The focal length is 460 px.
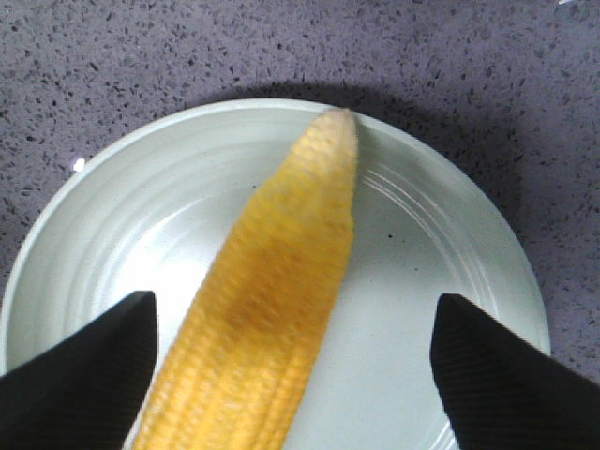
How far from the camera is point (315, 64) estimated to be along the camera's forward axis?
181 millimetres

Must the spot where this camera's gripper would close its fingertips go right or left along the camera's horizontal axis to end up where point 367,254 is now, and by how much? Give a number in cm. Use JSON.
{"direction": "right", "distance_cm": 2.6}

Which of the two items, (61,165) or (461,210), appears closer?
(461,210)

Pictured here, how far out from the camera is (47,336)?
0.18 meters

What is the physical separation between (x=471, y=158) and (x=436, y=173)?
34 millimetres

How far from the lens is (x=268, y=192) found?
0.14 metres

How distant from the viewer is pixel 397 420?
0.633 feet

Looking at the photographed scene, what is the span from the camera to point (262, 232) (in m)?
0.14

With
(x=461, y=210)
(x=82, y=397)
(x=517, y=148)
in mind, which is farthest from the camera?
(x=517, y=148)

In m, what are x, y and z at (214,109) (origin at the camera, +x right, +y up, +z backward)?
(-0.029, 0.035, -0.157)

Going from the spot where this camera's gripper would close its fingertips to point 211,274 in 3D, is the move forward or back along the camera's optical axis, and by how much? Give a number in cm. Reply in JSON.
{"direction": "forward", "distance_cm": 2.8}

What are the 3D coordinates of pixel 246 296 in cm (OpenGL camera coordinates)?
(-1.6, -2.5, -13.8)

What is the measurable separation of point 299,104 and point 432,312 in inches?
3.76

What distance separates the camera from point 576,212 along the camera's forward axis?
19.0 centimetres

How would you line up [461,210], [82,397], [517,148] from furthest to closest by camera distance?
[517,148]
[461,210]
[82,397]

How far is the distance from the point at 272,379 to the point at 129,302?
5.4cm

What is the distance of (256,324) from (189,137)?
0.229 ft

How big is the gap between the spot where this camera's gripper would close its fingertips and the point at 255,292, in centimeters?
2.3

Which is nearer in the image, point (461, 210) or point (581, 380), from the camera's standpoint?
point (581, 380)

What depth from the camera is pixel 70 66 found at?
187 millimetres

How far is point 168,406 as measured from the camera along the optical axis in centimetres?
14.4

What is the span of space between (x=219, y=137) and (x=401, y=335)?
105 mm

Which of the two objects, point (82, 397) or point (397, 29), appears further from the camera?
point (397, 29)

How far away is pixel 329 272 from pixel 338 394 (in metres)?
0.08

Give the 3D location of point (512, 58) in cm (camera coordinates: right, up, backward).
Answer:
(8.1, 5.9, -18.2)

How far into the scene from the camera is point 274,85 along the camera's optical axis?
0.18 meters

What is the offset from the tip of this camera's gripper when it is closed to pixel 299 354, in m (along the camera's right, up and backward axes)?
(0.000, -0.013, -0.022)
